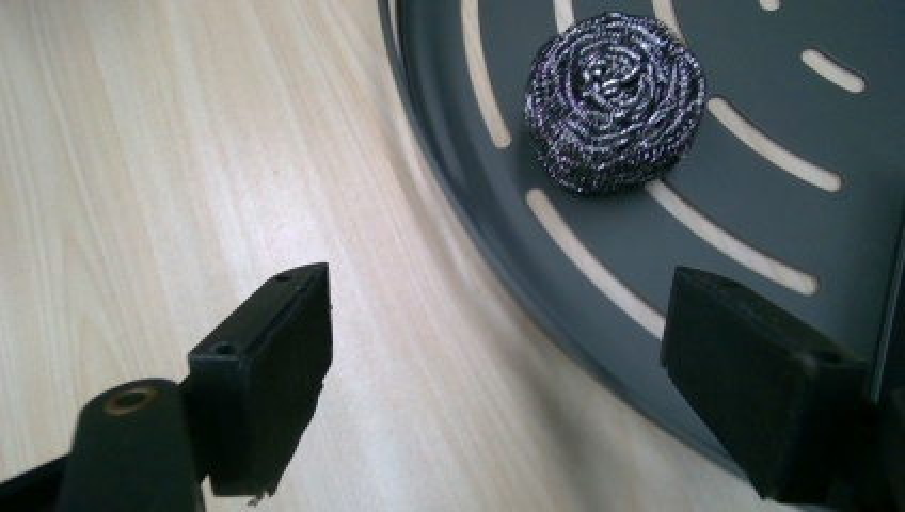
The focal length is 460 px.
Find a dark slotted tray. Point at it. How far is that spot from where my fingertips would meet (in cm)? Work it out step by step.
Where the fingertips would meet: pixel (488, 291), depth ≈ 11.2 cm
Dark slotted tray: pixel (820, 231), depth ≈ 16.5 cm
Forward = object depth - fingertip depth = 16.5 - 11.2 = 5.3 cm
Right of the fingertips ≈ 12.4 cm
Down from the fingertips ≈ -1.8 cm
Distance = √(forward² + right² + down²) = √(5.3² + 12.4² + (-1.8)²) = 13.6 cm
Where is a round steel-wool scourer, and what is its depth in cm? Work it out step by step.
Position in the image: (613, 97)
Edges: (526, 103), (703, 103)
Size in pixels = 703 - 526 = 177 px
Physical size ≈ 5.6 cm
Depth = focal length · physical size / size in pixels = 460 · 5.6 / 177 = 14.6 cm
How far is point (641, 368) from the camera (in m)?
0.164
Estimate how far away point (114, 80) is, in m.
0.221
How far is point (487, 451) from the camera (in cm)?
17.0
